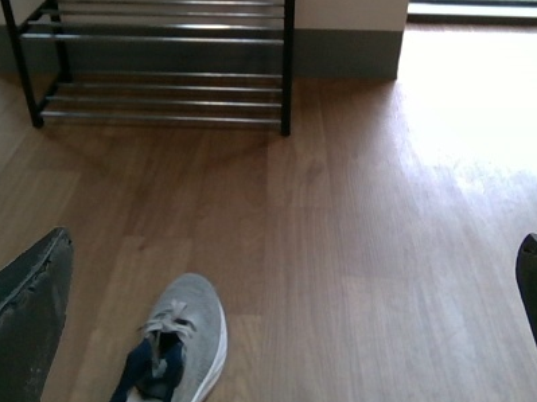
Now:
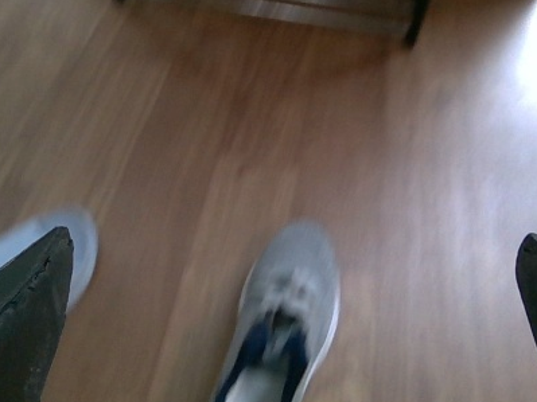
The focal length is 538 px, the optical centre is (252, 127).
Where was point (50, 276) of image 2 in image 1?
on the gripper
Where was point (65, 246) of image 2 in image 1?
on the gripper
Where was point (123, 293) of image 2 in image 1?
out of view
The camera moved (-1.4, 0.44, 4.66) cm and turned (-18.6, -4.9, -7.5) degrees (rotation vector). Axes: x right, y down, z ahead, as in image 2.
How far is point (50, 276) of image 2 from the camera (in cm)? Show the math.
In image 1: it moves with the camera, so can't triangulate
Depth ≈ 8.7 cm
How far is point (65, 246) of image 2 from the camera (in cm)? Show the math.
In image 1: it moves with the camera, so can't triangulate
Depth ≈ 9.4 cm
